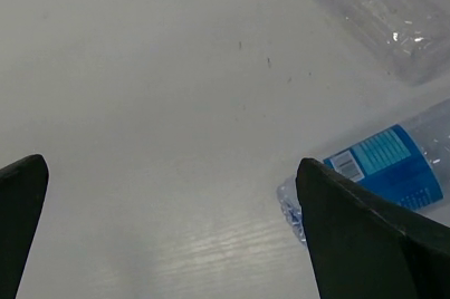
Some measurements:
Question: Say which of the blue label and the bottle near (x=403, y=30) is closer to the gripper's fingertips.
(a) the bottle (b) the blue label
Answer: (b) the blue label

